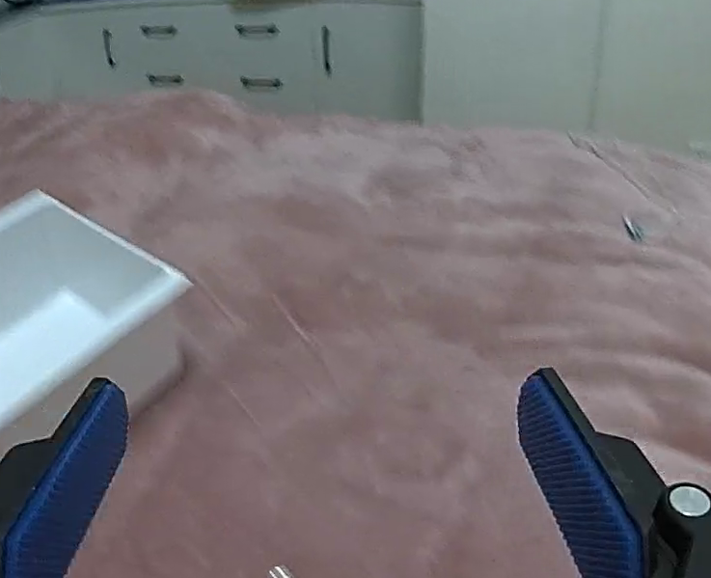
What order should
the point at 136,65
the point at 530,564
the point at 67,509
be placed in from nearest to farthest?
1. the point at 67,509
2. the point at 530,564
3. the point at 136,65

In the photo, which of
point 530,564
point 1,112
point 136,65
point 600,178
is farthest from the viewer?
point 136,65

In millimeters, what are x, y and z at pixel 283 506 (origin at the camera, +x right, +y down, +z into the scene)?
(-45, 141, 365)

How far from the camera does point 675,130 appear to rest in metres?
1.195

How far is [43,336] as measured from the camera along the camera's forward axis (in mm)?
463

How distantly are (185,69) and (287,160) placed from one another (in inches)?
49.58

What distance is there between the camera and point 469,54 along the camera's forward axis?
3.953 ft

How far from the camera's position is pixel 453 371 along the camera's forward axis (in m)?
0.457

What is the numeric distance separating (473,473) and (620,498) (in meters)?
0.320

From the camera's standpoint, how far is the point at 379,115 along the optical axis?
1.684 meters

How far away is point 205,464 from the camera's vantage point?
1.271 ft

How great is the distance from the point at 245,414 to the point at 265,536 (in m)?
0.102

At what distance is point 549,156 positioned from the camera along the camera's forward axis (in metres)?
0.712

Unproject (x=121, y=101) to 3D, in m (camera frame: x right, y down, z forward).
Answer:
(-0.339, -0.266, 0.780)

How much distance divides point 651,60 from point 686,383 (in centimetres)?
97.7

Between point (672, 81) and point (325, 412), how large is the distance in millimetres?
1150

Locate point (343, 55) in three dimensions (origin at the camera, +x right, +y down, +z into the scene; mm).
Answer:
(-29, -663, 1600)

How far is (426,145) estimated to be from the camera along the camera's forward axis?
0.774 meters

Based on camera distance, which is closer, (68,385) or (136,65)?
(68,385)

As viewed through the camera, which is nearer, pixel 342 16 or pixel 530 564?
pixel 530 564

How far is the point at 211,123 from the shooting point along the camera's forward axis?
778 mm

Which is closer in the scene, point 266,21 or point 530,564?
point 530,564

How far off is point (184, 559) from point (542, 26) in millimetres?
1187
